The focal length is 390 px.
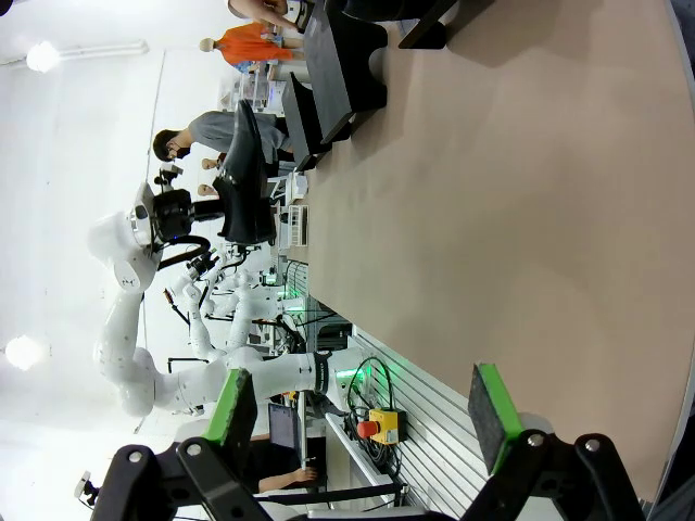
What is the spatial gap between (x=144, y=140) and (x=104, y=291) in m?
2.086

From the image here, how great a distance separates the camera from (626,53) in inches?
7.19

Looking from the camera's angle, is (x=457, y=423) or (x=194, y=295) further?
(x=194, y=295)

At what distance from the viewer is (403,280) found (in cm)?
55.5

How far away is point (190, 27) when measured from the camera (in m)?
4.561

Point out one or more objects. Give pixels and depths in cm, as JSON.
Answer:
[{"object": "held shoes", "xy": [244, 179], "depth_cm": 67.9}]

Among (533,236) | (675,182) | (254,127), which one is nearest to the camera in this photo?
(675,182)

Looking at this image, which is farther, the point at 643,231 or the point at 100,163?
the point at 100,163

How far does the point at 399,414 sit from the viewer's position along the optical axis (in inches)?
33.96

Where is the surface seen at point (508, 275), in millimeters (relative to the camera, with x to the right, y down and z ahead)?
(141, 5, 326)

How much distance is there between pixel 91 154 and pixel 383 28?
17.158ft

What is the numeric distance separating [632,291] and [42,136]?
611.7cm

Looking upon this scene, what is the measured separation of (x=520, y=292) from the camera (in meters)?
0.309

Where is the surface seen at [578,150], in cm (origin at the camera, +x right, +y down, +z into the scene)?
(16.5, -8.6, 24.1)

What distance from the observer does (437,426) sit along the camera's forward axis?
2.301ft

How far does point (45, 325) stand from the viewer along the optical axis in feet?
13.406

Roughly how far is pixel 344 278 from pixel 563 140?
642 mm

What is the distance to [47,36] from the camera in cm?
356.8
